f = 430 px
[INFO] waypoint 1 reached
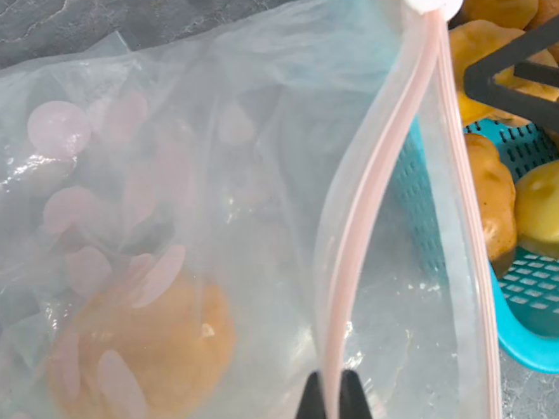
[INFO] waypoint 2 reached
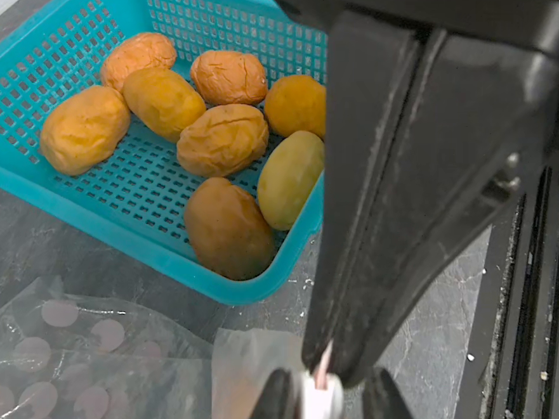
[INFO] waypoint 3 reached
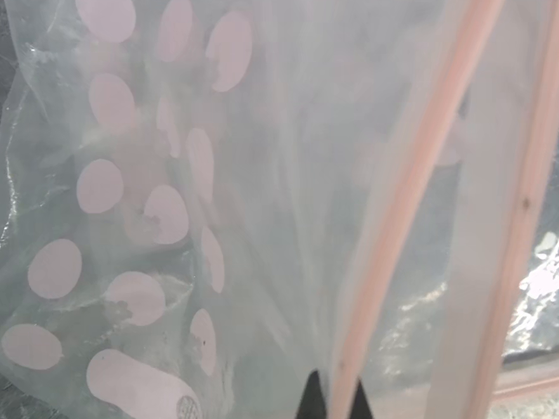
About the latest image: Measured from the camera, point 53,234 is 248mm away.
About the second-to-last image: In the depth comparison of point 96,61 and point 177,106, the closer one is point 177,106.
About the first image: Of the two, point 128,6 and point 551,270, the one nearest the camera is point 551,270.
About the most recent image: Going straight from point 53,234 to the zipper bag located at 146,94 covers 87mm.
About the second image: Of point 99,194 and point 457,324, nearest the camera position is point 457,324.
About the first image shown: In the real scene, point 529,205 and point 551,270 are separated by 38mm, point to point.
